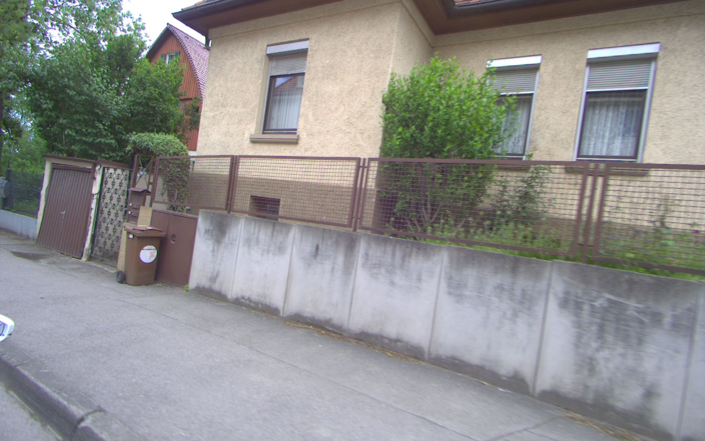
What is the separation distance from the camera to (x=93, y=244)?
754 centimetres

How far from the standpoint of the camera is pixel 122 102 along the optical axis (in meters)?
9.84

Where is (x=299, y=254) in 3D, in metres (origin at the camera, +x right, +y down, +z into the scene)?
(-0.71, 0.30, 4.69)

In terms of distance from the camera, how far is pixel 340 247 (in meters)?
4.39

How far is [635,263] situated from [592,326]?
717 millimetres

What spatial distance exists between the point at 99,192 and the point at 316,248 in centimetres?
578

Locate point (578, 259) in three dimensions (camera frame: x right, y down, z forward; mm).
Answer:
(1991, 248, 3221)

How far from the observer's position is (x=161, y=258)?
616cm

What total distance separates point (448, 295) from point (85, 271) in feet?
21.9

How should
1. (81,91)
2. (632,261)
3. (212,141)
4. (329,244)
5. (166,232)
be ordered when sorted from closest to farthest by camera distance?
(632,261)
(329,244)
(166,232)
(212,141)
(81,91)

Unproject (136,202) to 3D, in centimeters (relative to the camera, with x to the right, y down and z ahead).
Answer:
(-412, -51, 685)

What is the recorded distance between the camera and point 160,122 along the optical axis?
1117 centimetres

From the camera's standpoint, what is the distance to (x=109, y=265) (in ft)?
24.0

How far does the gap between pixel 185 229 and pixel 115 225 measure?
318 centimetres

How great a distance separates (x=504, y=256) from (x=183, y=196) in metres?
6.03

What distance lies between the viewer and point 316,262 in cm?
451

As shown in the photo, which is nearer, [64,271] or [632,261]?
[632,261]

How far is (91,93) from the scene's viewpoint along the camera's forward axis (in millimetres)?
8932

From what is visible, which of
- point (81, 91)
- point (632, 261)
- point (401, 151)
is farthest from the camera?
point (81, 91)

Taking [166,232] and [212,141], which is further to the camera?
[212,141]

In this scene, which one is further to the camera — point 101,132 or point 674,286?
point 101,132

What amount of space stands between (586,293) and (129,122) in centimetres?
1187

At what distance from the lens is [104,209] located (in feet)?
25.3
